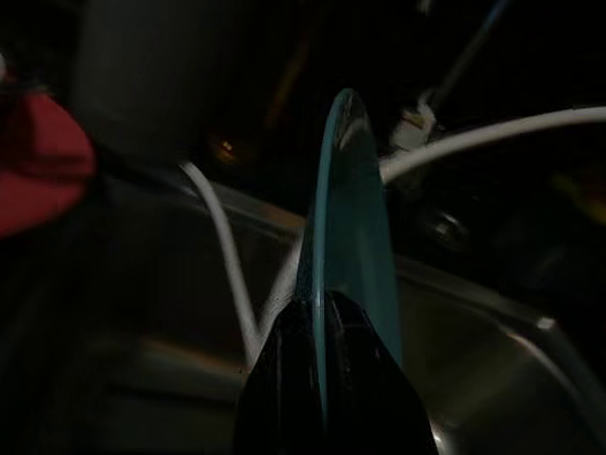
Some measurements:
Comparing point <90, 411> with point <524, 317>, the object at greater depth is point <524, 317>.
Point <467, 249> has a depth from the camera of 0.542 m.
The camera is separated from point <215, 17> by 0.316 m.
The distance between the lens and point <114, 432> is 0.414 m.
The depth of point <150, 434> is 0.429 m.
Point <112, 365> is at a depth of 0.450 m.
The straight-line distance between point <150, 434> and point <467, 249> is 0.390 m.
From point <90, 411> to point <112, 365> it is 0.048 m.
